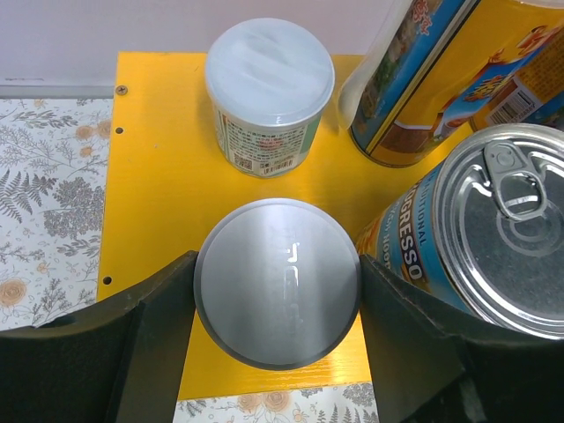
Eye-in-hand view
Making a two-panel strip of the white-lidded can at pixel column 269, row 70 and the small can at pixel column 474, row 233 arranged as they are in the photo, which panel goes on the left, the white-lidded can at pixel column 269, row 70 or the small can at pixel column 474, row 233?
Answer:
the white-lidded can
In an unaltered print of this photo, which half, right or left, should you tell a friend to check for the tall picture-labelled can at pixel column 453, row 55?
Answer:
right
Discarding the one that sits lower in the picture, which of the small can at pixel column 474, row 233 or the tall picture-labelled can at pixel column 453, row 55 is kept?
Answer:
the tall picture-labelled can
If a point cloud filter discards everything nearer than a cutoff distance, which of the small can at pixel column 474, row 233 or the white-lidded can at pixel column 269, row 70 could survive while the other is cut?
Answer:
the white-lidded can
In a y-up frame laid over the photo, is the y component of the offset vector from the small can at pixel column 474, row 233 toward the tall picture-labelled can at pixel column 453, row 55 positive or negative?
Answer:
positive
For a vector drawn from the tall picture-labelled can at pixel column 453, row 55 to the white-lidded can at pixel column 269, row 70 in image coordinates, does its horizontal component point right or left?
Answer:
left
